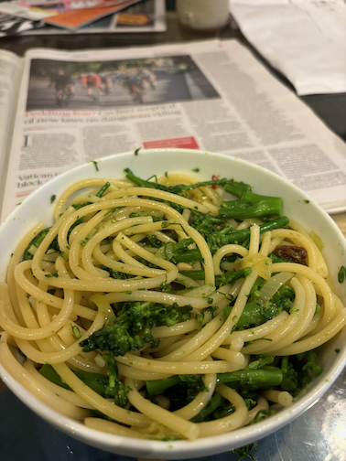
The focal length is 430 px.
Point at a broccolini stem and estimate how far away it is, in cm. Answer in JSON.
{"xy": [172, 187], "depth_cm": 27.2}
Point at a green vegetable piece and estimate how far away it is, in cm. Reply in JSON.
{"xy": [134, 326], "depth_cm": 19.7}
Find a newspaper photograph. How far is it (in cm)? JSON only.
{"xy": [116, 82], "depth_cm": 45.7}
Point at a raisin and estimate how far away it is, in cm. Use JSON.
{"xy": [291, 253], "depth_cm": 24.6}
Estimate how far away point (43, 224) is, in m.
0.26
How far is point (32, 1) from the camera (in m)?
0.57
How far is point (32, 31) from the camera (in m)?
0.54
